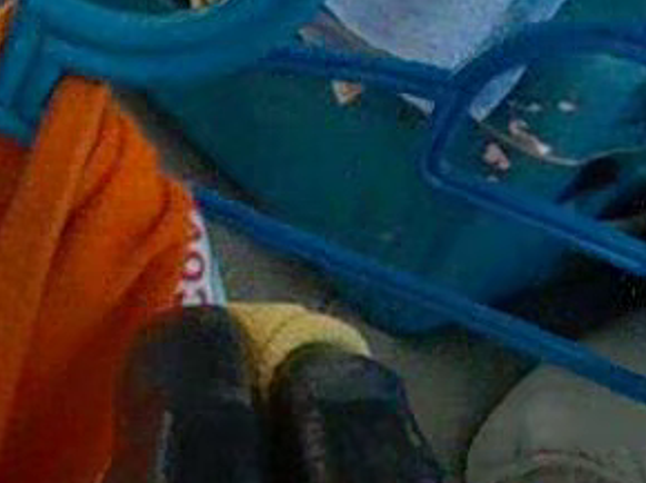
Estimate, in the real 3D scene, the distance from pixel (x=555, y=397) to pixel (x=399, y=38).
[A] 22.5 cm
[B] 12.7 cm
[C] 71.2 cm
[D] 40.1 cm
A
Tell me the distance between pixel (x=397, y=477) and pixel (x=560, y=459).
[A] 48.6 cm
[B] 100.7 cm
A
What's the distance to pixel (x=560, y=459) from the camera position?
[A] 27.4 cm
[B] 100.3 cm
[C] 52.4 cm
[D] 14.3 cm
C
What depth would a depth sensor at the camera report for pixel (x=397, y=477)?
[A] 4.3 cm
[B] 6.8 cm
B
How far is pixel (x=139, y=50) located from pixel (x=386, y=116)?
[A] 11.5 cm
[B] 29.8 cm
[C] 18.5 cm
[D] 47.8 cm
D
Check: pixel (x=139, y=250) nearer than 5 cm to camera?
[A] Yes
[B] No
B
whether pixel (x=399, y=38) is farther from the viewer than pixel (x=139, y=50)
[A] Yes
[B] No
A
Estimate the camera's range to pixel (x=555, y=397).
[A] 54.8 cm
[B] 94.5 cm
A
